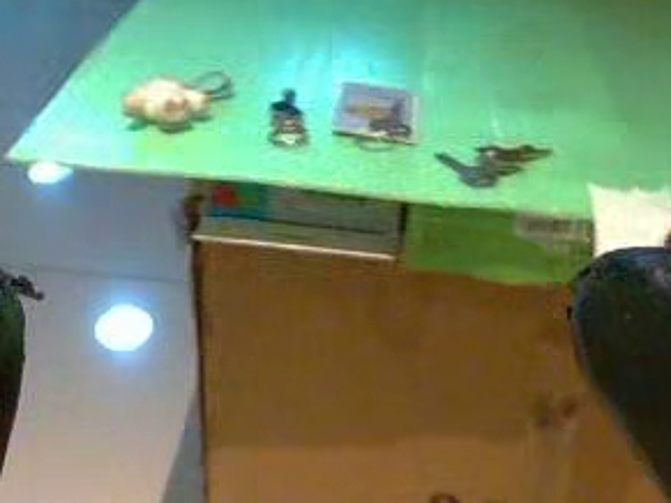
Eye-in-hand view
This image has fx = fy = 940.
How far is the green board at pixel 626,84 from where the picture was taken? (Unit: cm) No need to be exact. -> 66 centimeters, roughly.
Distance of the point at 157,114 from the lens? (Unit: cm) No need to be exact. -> Around 56 centimeters.
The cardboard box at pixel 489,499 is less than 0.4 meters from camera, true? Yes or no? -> No.
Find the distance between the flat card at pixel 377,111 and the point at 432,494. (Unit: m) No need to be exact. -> 0.29 meters or so.
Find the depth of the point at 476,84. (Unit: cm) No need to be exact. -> The point at 476,84 sits about 65 centimeters away.
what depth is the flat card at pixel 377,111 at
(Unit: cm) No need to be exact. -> 60 centimeters or so.
